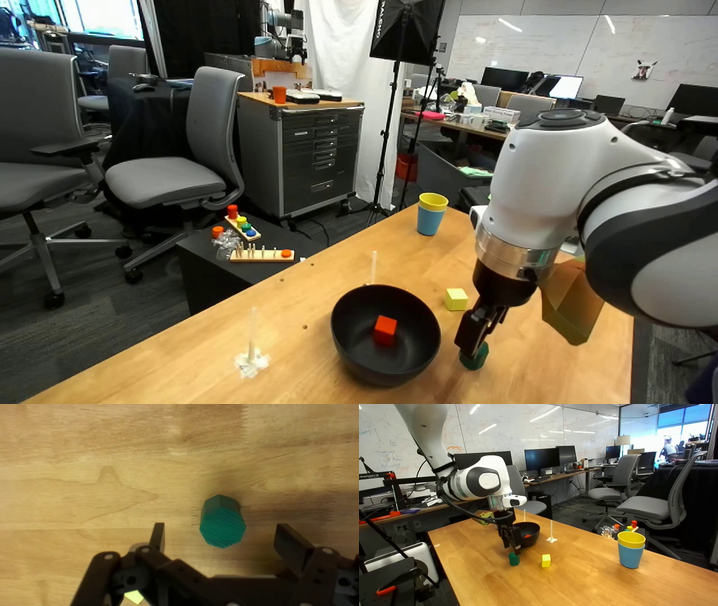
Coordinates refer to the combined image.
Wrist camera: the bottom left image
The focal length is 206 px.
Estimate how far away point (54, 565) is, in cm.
26.9
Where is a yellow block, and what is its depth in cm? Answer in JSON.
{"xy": [134, 597], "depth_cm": 23.0}
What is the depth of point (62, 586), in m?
0.280
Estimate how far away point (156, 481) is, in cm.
21.0
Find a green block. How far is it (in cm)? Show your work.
Location: (223, 527)
Edges: (199, 528), (241, 514)
Size in pixels = √((241 - 199)² + (528 - 514)²) = 44 px
Actual size ≈ 3.7 cm
Distance = focal length · actual size / size in pixels = 206 · 3.7 / 44 = 17.3 cm
